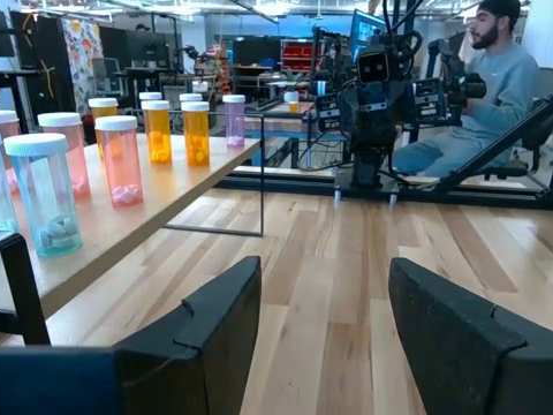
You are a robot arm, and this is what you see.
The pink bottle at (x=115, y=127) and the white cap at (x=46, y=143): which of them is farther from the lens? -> The pink bottle
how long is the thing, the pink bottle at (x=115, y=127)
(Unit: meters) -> 0.063 m
